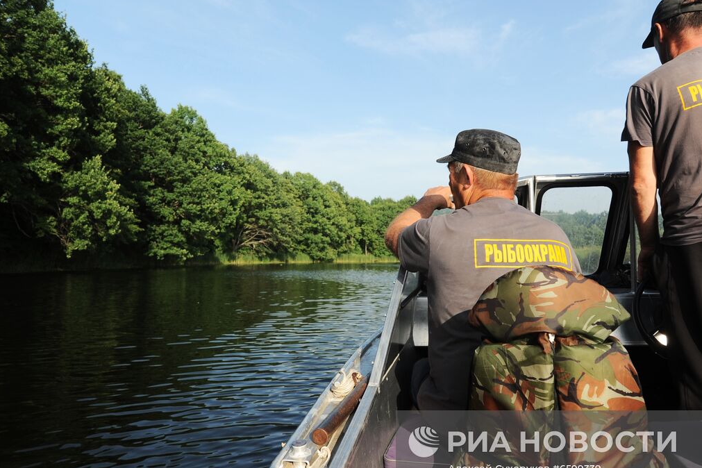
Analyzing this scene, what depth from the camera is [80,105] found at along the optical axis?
109 ft

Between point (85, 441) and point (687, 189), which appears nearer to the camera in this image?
point (687, 189)

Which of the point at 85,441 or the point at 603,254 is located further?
the point at 85,441

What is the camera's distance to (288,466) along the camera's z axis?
2354 mm

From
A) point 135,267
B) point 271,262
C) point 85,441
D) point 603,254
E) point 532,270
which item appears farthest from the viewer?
point 271,262

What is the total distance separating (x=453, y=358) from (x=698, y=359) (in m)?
1.04

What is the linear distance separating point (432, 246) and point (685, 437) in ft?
4.53

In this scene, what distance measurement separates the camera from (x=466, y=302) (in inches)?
94.7

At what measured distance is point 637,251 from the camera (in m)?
4.73

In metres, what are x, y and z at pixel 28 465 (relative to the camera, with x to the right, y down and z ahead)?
(-3.45, 2.50, 6.22)

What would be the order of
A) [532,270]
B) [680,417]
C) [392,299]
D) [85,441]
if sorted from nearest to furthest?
[532,270] → [680,417] → [392,299] → [85,441]

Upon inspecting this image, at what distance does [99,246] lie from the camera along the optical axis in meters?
37.5

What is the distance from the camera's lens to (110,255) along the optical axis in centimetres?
3999

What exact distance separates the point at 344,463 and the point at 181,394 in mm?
7680

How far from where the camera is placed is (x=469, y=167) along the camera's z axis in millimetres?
2603

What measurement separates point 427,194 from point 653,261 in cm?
127

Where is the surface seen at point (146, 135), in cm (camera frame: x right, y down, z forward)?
(-1682, -817, 4733)

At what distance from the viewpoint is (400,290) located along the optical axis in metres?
3.27

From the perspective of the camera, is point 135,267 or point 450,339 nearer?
point 450,339

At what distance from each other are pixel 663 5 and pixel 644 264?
122 cm

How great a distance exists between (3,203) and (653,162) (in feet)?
116

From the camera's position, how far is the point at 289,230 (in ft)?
219

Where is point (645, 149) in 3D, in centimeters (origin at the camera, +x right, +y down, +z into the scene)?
(134, -39, 242)
